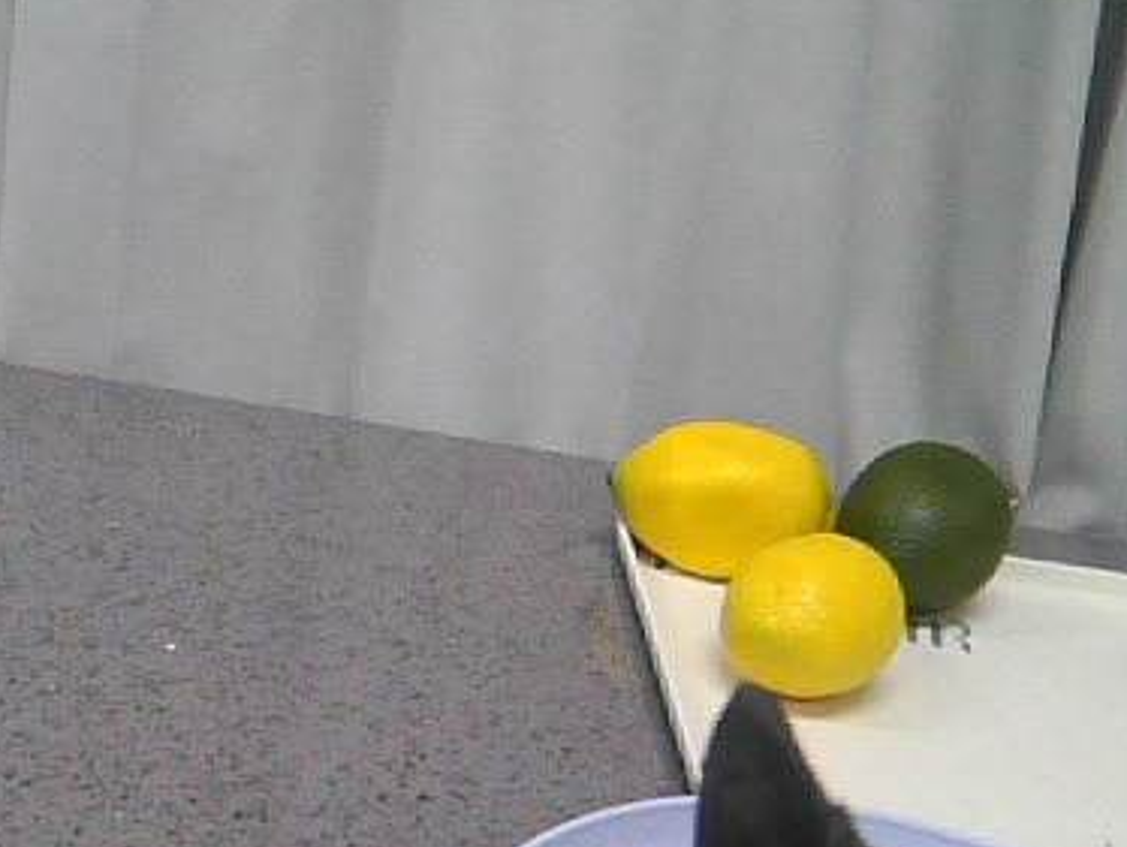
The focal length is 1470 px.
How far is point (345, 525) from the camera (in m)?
0.621
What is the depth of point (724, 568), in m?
0.604
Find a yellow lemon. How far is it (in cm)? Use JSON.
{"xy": [812, 613], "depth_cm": 50.2}
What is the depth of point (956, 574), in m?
0.586
